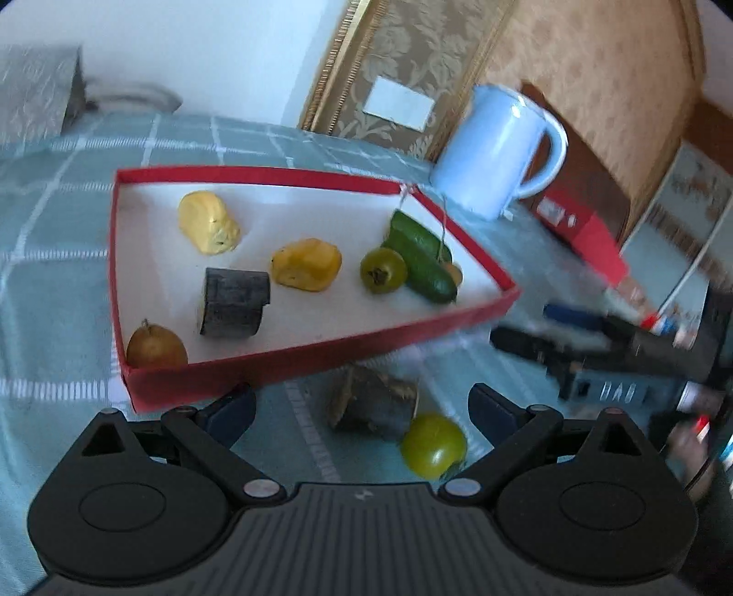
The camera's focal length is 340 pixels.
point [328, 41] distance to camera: 51.2 centimetres
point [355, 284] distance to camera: 25.6 centimetres
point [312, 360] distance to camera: 17.1 centimetres
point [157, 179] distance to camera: 21.9 centimetres
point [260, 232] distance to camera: 25.6 centimetres
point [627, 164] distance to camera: 152.9 centimetres
